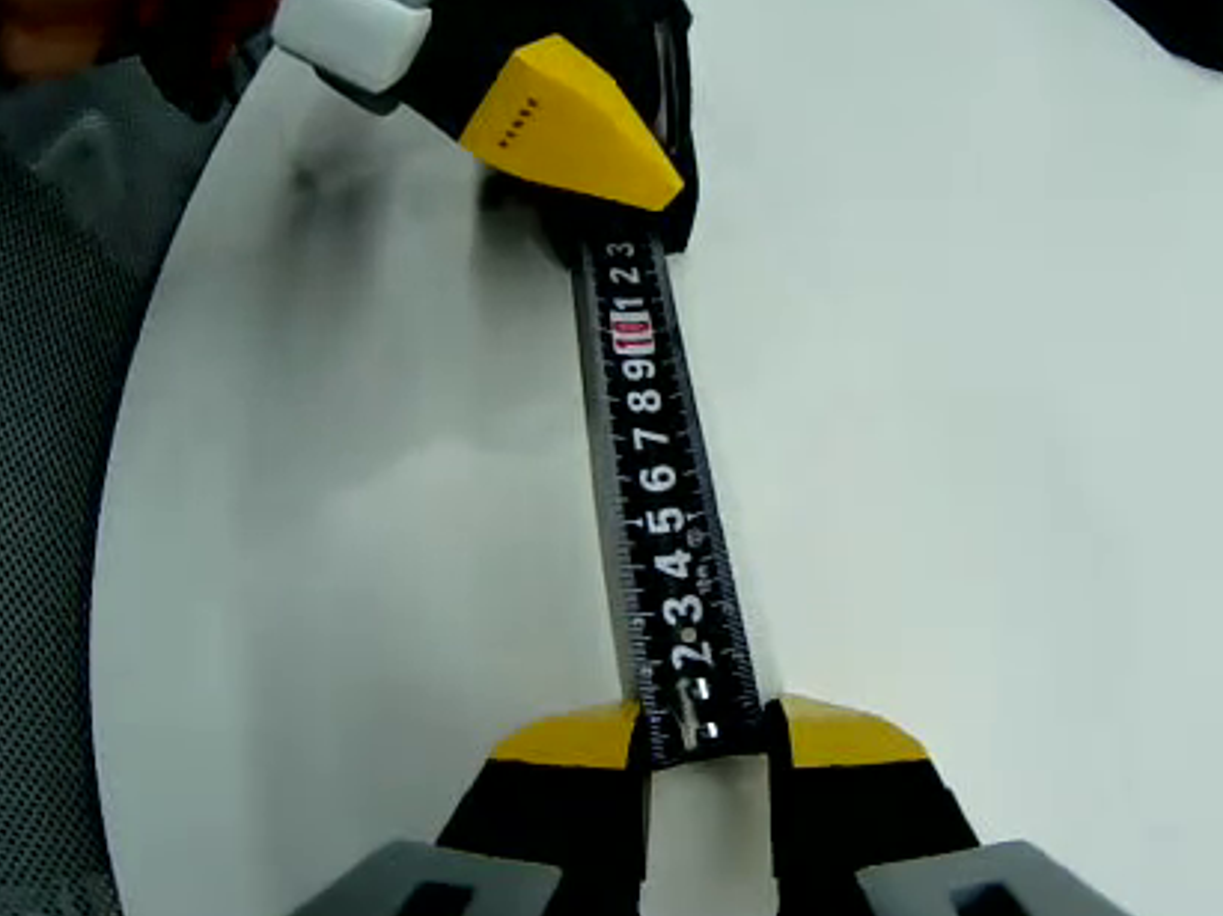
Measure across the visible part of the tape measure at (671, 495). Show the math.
Physical span ~ 2.4 cm
Endpoints: (598, 511), (712, 487)
Span in the image = sqrt((712 - 598)**2 + (511 - 487)**2) = 116 px
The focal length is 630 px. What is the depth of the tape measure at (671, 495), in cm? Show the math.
Depth = focal length * physical span / span in the image = 630 * 2.4 / 116 = 13.0 cm
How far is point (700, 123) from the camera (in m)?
0.211
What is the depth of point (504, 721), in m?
0.122
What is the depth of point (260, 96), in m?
0.248
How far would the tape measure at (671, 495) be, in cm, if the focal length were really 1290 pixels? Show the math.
Depth = focal length * physical span / span in the image = 1290 * 2.4 / 116 = 26.7 cm
